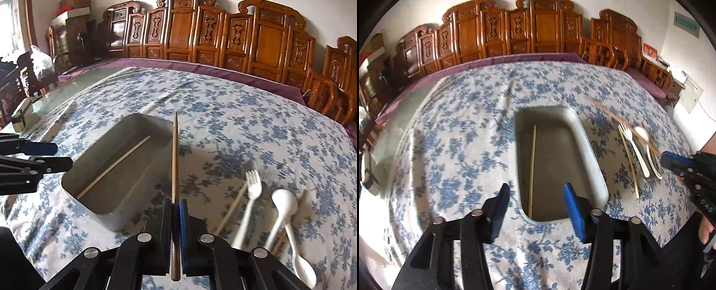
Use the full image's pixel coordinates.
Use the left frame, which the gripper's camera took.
Operator: Can you tell me whether the pale chopstick at (231, 208) or the grey rectangular tray at (117, 219) is closer to the camera?
Robot: grey rectangular tray
Operator: Which one is more in the foreground, the white fork at (248, 206) or the surface at (214, 38)?
Robot: white fork at (248, 206)
Operator: Compute the depth of the surface at (90, 38) in camera coordinates. (Unit: cm) Digits only.
Robot: 143.4
Operator: Which object has the greater depth, the surface at (265, 121) or the surface at (87, 240)?
Robot: surface at (265, 121)
Operator: So how far away from us is the surface at (177, 56) in this picture (cm)? Digits only.
Robot: 130.5
